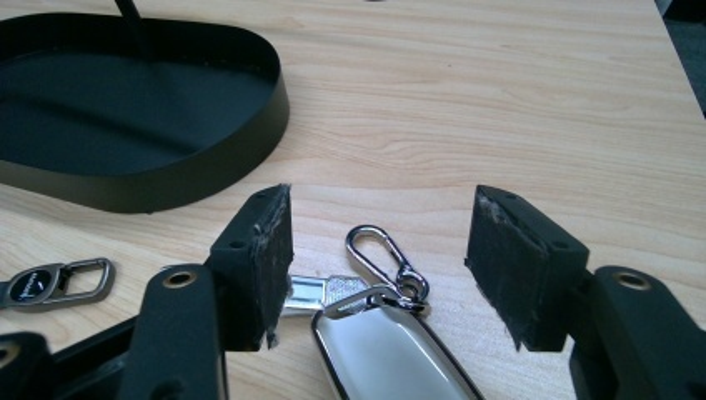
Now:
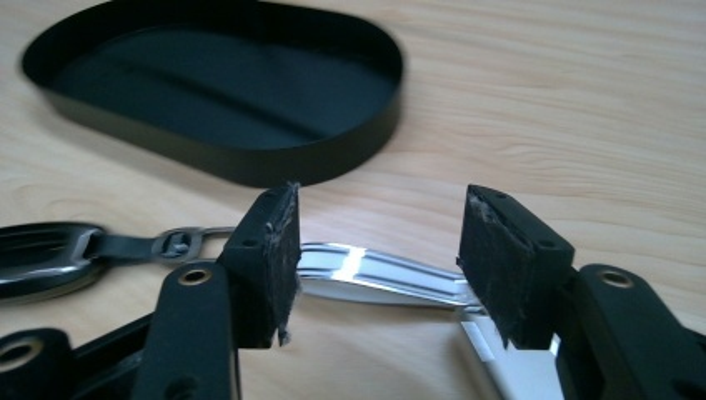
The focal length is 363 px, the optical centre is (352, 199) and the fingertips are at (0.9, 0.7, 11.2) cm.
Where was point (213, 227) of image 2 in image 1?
[80, 260]
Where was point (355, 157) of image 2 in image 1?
[239, 169]
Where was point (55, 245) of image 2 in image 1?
out of view
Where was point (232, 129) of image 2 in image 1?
[111, 154]
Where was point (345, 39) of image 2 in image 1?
[231, 49]
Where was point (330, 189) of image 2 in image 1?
[209, 206]
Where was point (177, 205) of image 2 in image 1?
[42, 242]
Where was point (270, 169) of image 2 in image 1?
[148, 190]
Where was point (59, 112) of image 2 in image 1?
out of view
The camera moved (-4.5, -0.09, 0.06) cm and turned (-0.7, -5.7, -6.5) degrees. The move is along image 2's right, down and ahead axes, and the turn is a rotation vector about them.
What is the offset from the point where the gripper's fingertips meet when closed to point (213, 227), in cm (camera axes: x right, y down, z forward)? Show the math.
Match in image 1: (80, 260)
Lens distortion: small
With the camera's turn undone = (80, 260) rotated by (0.7, 5.7, 6.5) degrees = (128, 224)
Disparity in x = 128 - 213 = -85 px
Pixels from centre = 128 - 352 = -224 px
Depth = (focal length * move right - pixels from centre * move ahead) / disparity = (363 * (-4.5) - (-224) * 0.06) / (-85) = (-1633.5 - (-13.44)) / (-85) = -1620.06 / (-85) = 19.1 cm
Right of the camera = (x - centre x) * depth / focal length = (213 - 352) * 19.1 / 363 = -7.3 cm
Down from the camera = (y - centre y) * depth / focal length = (227 - 199) * 19.1 / 363 = 1.5 cm
Offset = (right, down, depth) - fingertips = (-7.3, 1.5, 19.1) - (0.9, 0.7, 11.2) = (-8.2, 0.8, 7.9) cm
Between the fingers? no
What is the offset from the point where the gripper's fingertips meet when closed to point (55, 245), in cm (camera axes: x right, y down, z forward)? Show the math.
Match in image 1: out of view, so can't triangulate
Estimated depth: about 16.8 cm
Right of the camera: about -13.9 cm
Down from the camera: about 2.2 cm
Offset = (right, down, depth) - fingertips = (-13.9, 2.2, 16.8) - (0.9, 0.7, 11.2) = (-14.8, 1.5, 5.6) cm
Between the fingers? no
